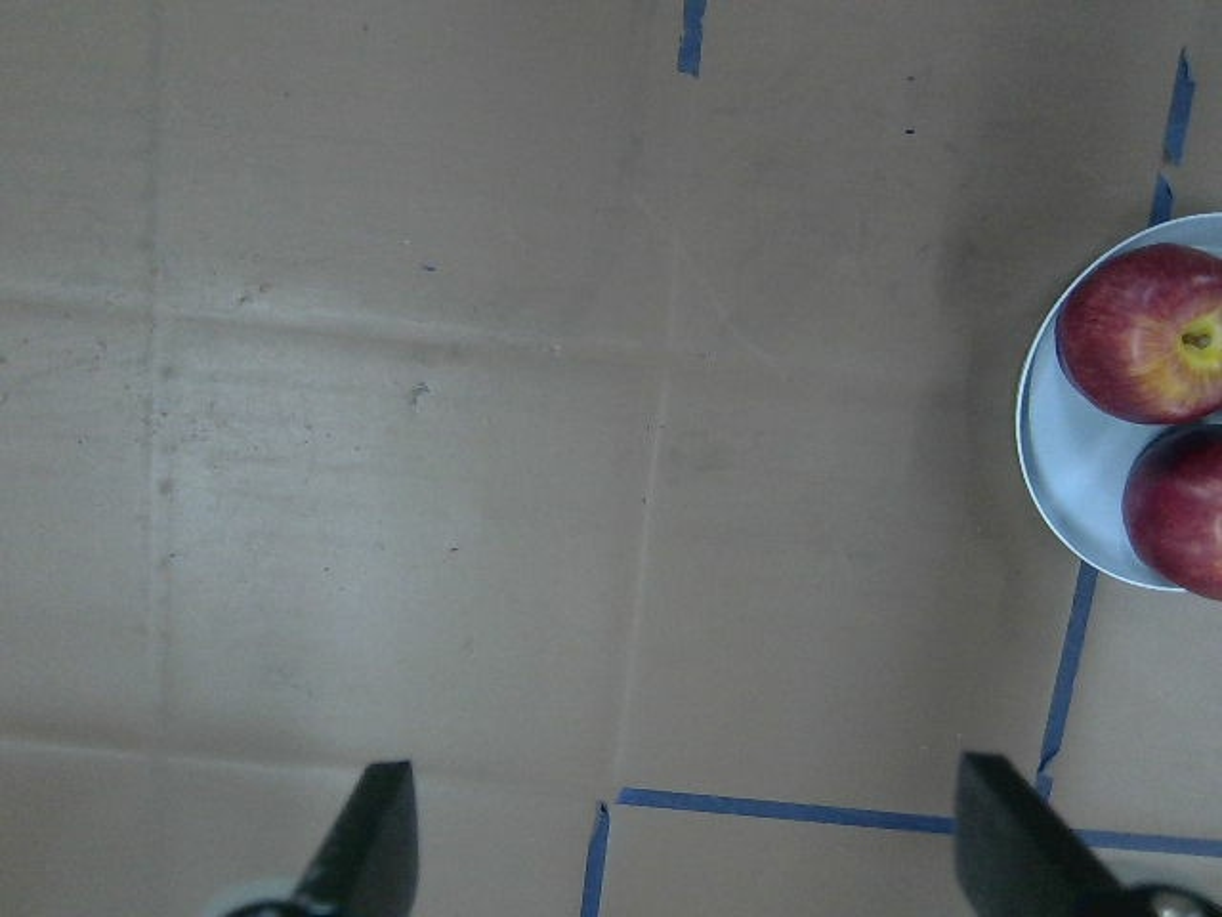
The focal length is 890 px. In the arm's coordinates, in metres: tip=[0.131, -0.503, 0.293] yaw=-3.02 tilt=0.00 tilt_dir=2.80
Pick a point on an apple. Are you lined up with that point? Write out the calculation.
Apple: at (1138, 325)
Spot straight below the gripper: (637, 506)
Error right in the picture ≈ 0.211 m
Error up in the picture ≈ 0.085 m
Picture right, in the arm's axes = (cos(yaw), sin(yaw)) = (cos(-3.02), sin(-3.02)) = (-0.993, -0.121)
Picture up, in the arm's axes = (-sin(yaw), cos(yaw)) = (0.121, -0.993)
Move = error right × picture right + error up × picture up = 0.211 × (-0.993, -0.121) + 0.085 × (0.121, -0.993) = (-0.199, -0.110) m
New position = tip + move = (0.131, -0.503) + (-0.199, -0.110) = (-0.068, -0.613) m
Distance to move = √((-0.199)² + (-0.110)²) = 0.227 m
Lined up (within 0.02 m)? 0.227 ≥ 0.02, so no
